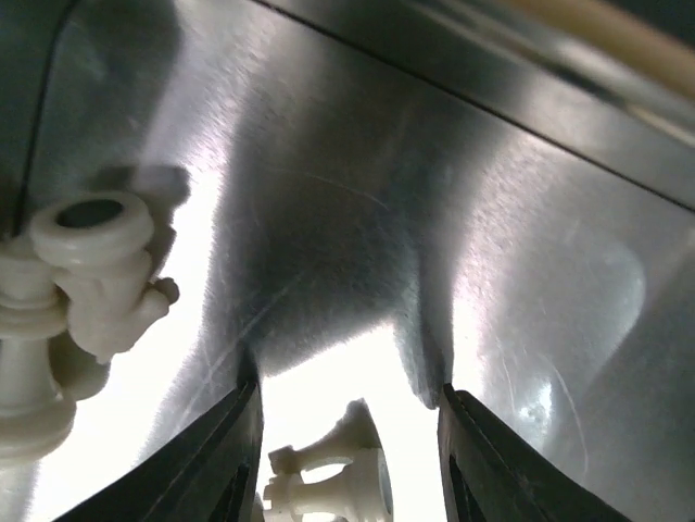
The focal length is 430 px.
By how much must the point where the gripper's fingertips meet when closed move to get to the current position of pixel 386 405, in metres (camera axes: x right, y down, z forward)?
(0.008, 0.000, 0.003)

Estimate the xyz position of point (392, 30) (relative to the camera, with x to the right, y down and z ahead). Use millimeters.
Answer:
(7, -39, 71)

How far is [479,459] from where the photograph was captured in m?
0.067

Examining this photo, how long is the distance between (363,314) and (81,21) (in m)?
0.072

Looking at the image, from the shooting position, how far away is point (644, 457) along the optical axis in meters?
0.110

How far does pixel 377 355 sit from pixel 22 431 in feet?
0.223

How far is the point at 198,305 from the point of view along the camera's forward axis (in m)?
0.088

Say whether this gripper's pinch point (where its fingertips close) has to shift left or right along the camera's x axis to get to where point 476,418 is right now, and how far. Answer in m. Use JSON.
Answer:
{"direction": "right", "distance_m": 0.022}

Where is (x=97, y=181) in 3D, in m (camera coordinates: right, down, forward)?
(-0.046, -0.015, 0.078)

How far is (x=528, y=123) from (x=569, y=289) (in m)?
0.038

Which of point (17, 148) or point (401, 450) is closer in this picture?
point (17, 148)

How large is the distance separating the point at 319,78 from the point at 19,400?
0.258ft

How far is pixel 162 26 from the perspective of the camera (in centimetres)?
6.9

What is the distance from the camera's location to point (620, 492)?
0.372 ft

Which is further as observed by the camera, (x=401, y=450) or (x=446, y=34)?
(x=401, y=450)

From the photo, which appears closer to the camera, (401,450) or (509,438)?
(509,438)

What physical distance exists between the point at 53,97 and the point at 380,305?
0.232 feet

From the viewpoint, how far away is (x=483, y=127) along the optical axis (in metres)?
0.079

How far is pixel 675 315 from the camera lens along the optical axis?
96 millimetres

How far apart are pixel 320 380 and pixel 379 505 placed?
0.106ft

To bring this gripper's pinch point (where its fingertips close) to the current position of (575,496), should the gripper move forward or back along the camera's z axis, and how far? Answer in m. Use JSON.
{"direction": "back", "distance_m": 0.043}

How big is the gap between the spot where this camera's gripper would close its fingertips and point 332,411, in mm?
5

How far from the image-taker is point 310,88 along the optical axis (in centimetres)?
7.5

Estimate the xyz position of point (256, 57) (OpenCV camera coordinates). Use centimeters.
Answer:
(-1.6, -3.5, 7.2)

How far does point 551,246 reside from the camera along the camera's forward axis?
0.289 ft
